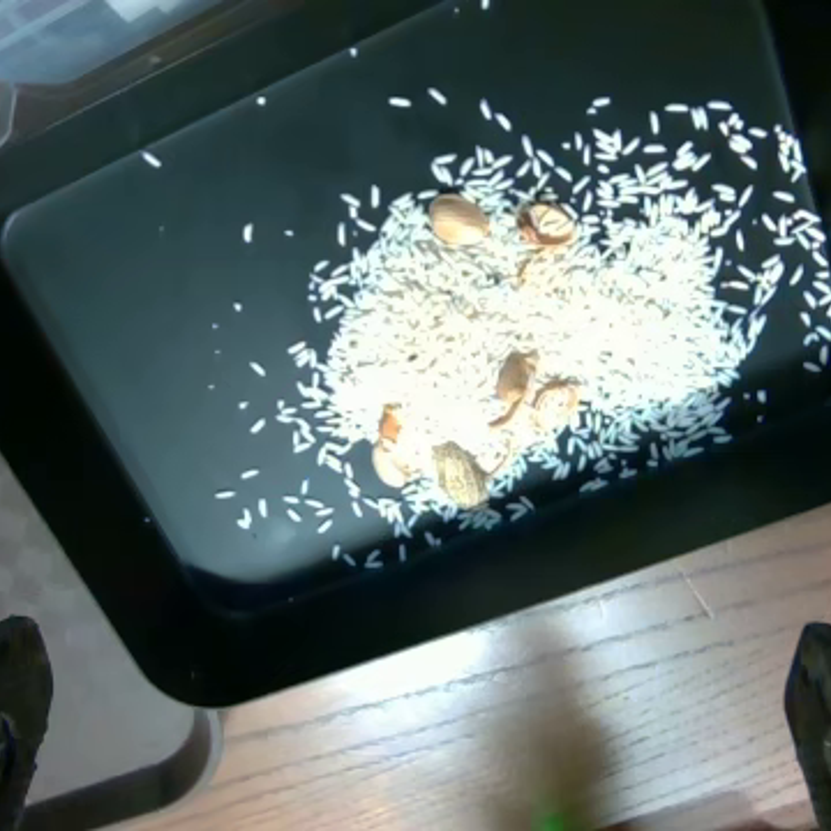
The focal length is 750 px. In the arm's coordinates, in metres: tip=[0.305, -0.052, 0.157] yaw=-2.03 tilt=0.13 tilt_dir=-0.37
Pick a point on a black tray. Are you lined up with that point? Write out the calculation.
Black tray: at (75, 264)
Where the gripper would land: (416, 373)
Gap right in the image ~ -0.113 m
Gap up in the image ~ 0.036 m
Image right, in the arm's axes = (cos(yaw), sin(yaw)) = (cos(-2.03), sin(-2.03)) = (-0.443, -0.896)
Image up, in the arm's axes = (-sin(yaw), cos(yaw)) = (0.896, -0.443)
Move = gap right * image right + gap up * image up = -0.113 * (-0.443, -0.896) + 0.036 * (0.896, -0.443) = (0.082, 0.085) m
Target = tip + move = (0.305, -0.052) + (0.082, 0.085) = (0.387, 0.033) m
Distance to move = sqrt(0.082**2 + 0.085**2) = 0.118 m
Lined up (within 0.02 m)? 0.118 >= 0.02, so no
